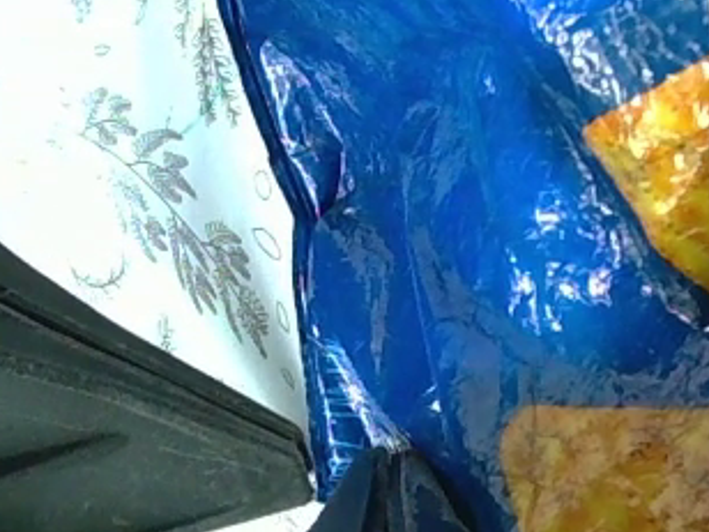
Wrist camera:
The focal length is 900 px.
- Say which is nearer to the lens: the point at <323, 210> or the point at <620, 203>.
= point at <620, 203>
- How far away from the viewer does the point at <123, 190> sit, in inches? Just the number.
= 9.4
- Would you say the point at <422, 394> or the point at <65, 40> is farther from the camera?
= point at <65, 40>
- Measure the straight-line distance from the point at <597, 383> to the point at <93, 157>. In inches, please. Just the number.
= 7.1
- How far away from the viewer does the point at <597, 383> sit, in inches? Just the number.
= 4.5
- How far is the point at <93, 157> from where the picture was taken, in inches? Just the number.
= 10.0
